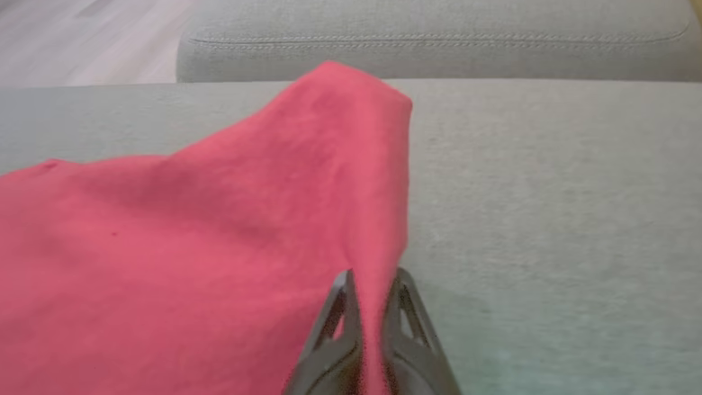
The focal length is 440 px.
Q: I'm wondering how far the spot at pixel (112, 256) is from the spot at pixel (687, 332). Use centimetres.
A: Looks like 19.4 centimetres.
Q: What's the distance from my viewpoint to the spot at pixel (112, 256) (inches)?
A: The camera is 5.7 inches from the spot at pixel (112, 256).
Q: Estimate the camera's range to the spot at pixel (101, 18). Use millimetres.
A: Roughly 1556 millimetres.
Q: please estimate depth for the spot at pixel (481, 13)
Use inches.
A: I'd say 16.6 inches.
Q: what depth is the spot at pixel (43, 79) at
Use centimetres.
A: The camera is 127.5 centimetres from the spot at pixel (43, 79).
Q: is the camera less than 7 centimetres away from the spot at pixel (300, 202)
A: no
